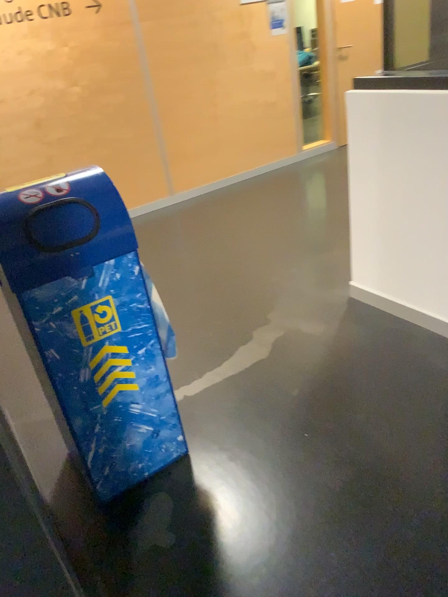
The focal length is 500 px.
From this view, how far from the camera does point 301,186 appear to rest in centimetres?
462

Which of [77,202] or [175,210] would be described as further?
[175,210]

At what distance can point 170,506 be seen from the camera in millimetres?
1680

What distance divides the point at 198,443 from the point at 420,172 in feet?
4.67

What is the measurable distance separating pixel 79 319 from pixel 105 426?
16.4 inches

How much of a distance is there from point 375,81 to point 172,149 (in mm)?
2862

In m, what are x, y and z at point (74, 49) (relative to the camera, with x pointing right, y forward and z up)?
(-1.18, 3.96, 1.94)

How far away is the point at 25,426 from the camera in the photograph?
205cm

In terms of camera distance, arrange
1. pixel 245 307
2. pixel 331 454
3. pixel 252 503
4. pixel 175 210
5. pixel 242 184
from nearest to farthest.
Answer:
1. pixel 252 503
2. pixel 331 454
3. pixel 245 307
4. pixel 175 210
5. pixel 242 184

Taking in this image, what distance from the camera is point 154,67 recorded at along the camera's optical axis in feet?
14.3

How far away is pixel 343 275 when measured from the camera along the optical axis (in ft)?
9.79

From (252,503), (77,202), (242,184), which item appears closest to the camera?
(77,202)

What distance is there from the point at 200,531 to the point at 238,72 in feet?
14.7

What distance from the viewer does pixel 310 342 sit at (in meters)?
2.41

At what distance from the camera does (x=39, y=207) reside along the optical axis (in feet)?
4.45

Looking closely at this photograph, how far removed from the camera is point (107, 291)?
1.51 meters

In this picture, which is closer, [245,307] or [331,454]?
[331,454]

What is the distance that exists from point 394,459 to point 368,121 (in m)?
1.41

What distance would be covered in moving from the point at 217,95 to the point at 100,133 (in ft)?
4.17

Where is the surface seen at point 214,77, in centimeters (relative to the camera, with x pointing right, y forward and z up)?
(-8, 475, 206)

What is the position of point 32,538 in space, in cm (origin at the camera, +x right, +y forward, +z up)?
(-38, 99, -49)

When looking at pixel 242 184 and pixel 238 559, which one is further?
pixel 242 184

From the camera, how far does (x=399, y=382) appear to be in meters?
2.05
